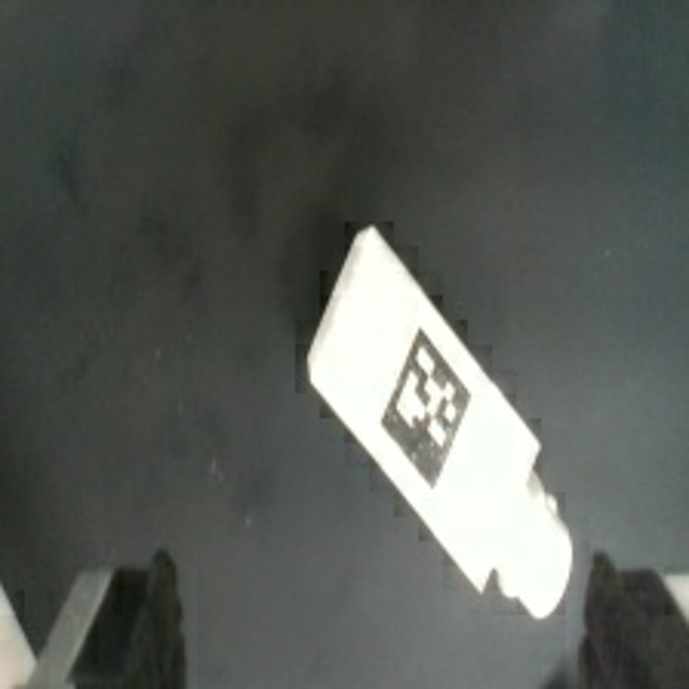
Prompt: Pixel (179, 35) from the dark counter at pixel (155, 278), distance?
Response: 4.4 cm.

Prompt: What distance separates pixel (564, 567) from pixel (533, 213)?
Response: 6.8 cm.

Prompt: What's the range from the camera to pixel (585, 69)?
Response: 17.0 cm.

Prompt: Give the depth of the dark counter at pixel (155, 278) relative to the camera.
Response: 15.6 cm.

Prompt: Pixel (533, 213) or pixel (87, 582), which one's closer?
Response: Pixel (87, 582).

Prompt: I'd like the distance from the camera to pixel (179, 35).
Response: 15.3 cm.

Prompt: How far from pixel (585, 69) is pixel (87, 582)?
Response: 17.2 cm.

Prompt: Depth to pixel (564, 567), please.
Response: 16.1 cm.

